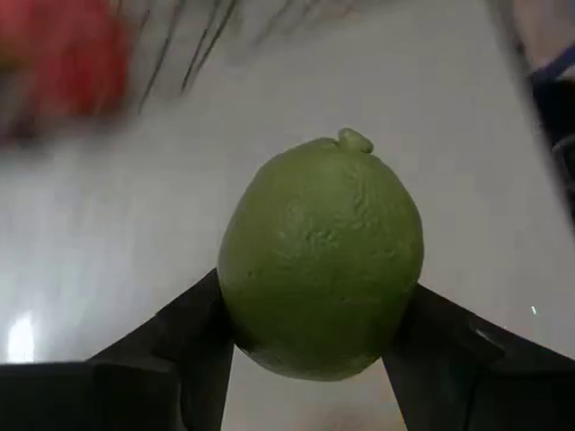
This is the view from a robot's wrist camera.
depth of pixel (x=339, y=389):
239 mm
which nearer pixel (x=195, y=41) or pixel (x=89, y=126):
Pixel (x=89, y=126)
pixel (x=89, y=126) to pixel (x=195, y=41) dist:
104 mm
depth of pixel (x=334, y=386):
238 mm
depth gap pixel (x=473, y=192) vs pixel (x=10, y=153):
128 mm
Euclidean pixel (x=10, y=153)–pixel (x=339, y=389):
238 mm
